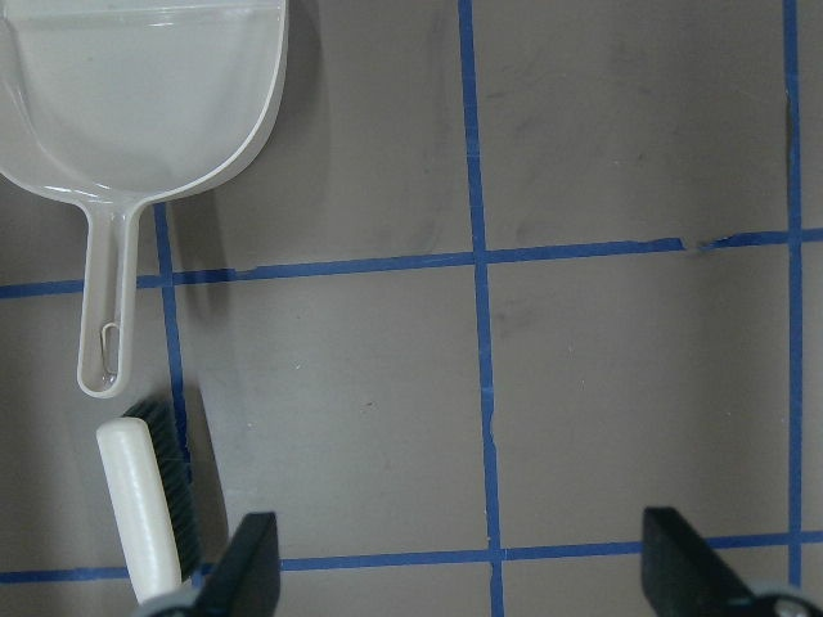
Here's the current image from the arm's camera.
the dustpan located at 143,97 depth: 44.9 cm.
